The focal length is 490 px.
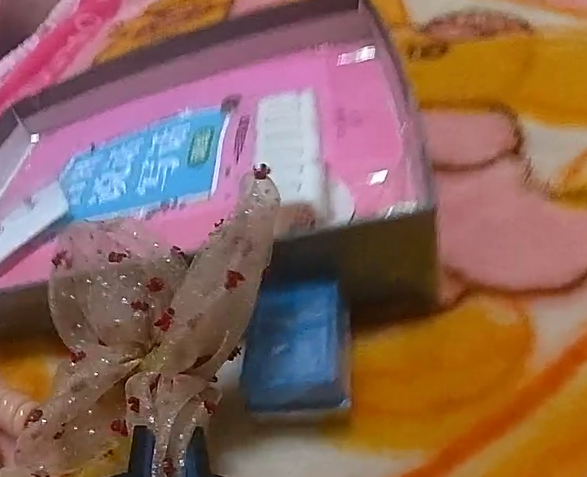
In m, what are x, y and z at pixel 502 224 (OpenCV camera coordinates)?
(0.084, -0.008, 0.184)

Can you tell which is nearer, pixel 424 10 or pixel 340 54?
pixel 340 54

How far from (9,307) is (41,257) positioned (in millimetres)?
69

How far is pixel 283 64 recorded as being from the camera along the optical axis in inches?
12.56

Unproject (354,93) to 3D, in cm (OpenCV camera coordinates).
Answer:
(3.7, -8.2, 26.9)

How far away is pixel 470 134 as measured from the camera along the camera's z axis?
226mm

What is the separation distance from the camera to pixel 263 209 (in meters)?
0.131

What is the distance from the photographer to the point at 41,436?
12.3 centimetres

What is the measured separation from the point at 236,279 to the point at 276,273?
3.3 centimetres

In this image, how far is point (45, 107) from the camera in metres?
0.363

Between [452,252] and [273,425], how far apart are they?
0.305ft

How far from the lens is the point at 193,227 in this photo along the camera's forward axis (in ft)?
0.730

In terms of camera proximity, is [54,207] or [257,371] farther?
[54,207]

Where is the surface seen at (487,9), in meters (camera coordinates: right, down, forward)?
(0.152, -0.171, 0.317)

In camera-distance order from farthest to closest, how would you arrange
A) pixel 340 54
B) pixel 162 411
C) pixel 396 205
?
pixel 340 54 → pixel 396 205 → pixel 162 411

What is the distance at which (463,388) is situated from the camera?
140 mm

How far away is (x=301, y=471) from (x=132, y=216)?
0.530 ft

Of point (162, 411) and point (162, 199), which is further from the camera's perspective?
point (162, 199)

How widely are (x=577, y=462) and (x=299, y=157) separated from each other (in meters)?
0.135

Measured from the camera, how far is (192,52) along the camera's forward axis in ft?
1.098

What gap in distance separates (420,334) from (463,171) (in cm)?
8.7

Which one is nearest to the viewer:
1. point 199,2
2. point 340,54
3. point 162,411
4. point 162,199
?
point 162,411

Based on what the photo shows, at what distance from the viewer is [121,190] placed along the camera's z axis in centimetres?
26.2
